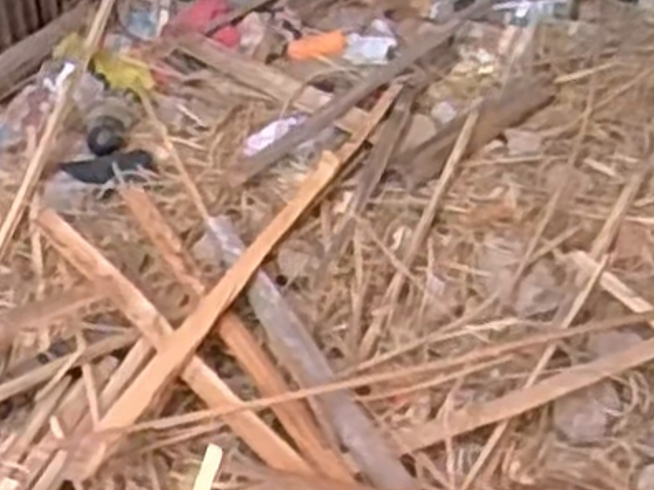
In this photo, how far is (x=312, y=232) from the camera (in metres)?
1.223

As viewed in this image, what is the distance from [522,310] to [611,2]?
70.5 cm

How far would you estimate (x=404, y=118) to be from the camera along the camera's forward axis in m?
1.388

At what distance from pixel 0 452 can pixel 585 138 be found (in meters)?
0.796

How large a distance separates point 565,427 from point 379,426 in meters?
0.177

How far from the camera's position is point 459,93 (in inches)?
57.62

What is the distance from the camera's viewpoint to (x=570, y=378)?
106.3cm

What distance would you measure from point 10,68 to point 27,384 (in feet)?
1.856

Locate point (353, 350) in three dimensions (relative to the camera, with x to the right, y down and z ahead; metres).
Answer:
(0.026, 0.104, 1.112)

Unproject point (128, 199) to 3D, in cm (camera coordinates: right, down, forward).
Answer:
(-22.6, -5.2, 126.3)

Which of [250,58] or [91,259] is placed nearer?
[91,259]

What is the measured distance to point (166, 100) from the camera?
143.7cm

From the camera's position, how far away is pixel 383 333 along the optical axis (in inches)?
44.18

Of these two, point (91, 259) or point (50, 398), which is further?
point (91, 259)

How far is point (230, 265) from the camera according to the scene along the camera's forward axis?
1.177 metres

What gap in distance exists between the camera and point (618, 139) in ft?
4.555

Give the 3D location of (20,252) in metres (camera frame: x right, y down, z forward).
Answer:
(-0.334, 0.008, 1.209)

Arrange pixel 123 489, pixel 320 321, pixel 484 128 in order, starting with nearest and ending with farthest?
1. pixel 123 489
2. pixel 320 321
3. pixel 484 128

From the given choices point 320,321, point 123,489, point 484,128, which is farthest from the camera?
point 484,128

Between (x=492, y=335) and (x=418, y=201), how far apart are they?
0.730ft

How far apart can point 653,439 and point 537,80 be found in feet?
2.000

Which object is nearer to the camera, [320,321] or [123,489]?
[123,489]

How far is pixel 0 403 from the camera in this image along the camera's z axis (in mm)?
1017
